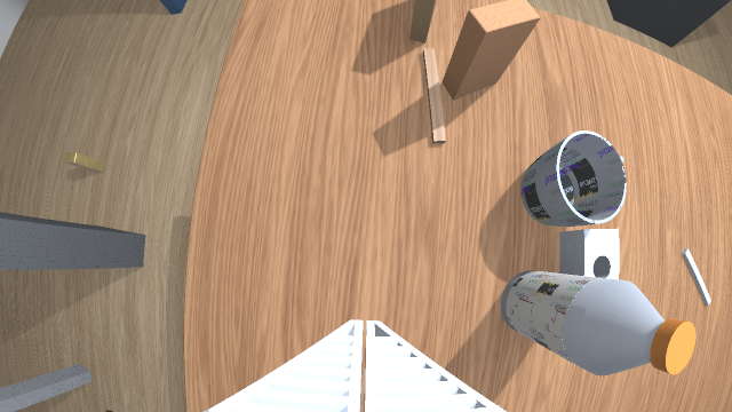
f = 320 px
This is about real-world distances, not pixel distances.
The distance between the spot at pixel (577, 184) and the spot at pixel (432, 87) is 19.8 centimetres.
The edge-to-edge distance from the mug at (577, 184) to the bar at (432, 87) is 9.4 centimetres.
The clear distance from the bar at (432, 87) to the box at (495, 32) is 0.5 centimetres.
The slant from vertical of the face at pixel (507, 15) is 90 deg.
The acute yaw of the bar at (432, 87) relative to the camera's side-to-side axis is 88 deg.
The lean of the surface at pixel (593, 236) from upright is 90 deg.
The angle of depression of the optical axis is 82 deg.
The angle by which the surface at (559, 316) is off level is 90 deg.
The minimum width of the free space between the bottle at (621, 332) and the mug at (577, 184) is 4.6 centimetres.
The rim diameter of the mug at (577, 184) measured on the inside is 7.9 centimetres.
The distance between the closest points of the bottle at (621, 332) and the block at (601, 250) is 0.6 centimetres.
